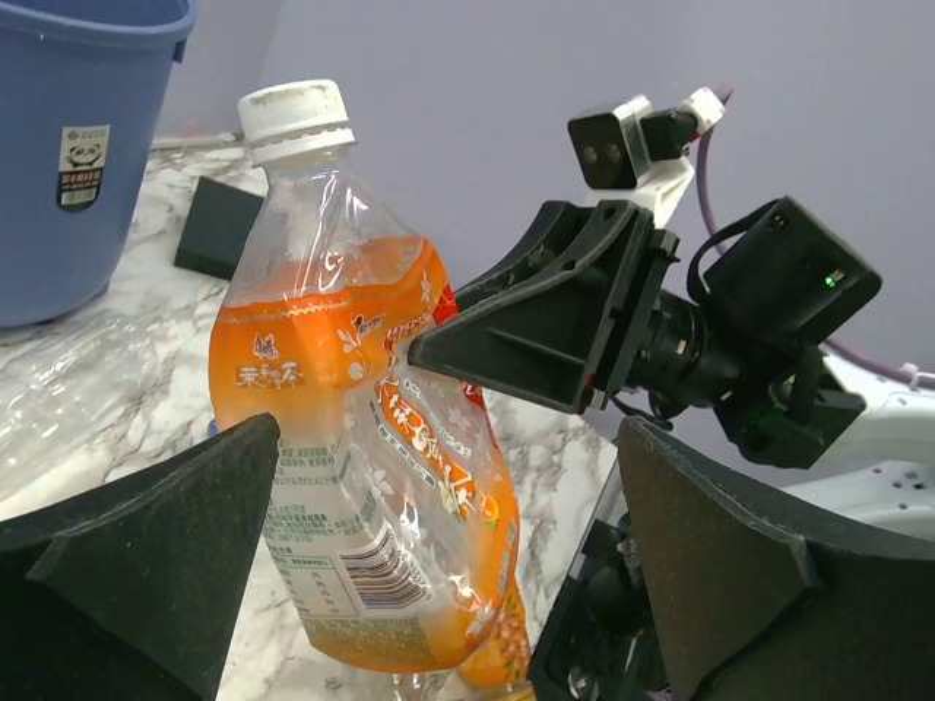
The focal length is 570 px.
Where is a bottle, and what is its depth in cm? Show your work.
Location: (367, 440)
Endpoints: (252, 94), (434, 672)
Span in pixels = sqrt((434 - 252)^2 + (672 - 94)^2) = 606 px
Real span ≈ 19.0 cm
Depth = focal length * real span / span in pixels = 570 * 19.0 / 606 = 17.9 cm
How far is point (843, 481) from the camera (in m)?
0.464
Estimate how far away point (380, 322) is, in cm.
18.4
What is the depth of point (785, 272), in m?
0.286
